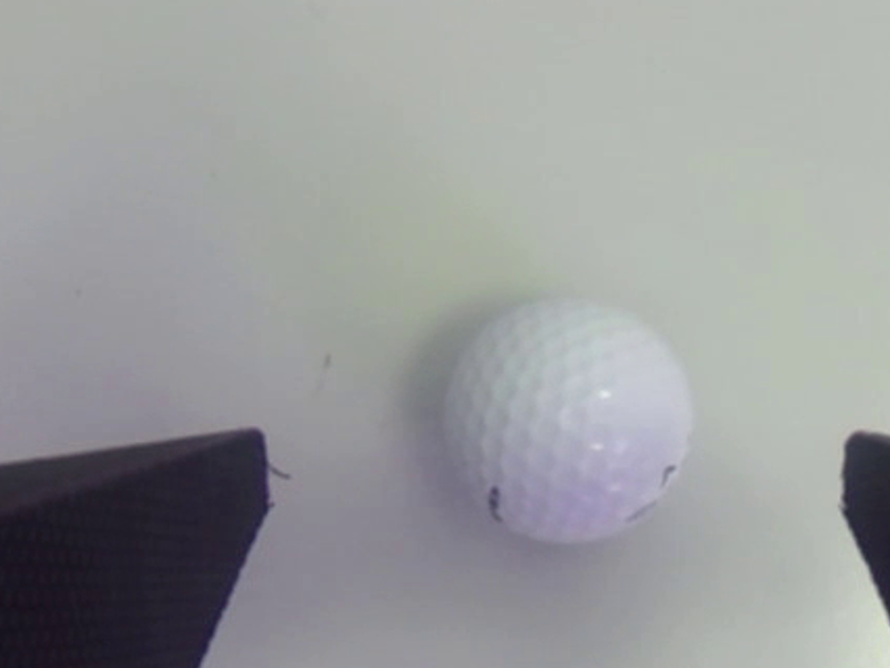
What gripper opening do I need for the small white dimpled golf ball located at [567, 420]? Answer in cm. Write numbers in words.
Four centimetres
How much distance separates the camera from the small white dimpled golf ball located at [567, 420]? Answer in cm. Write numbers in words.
Fifteen centimetres
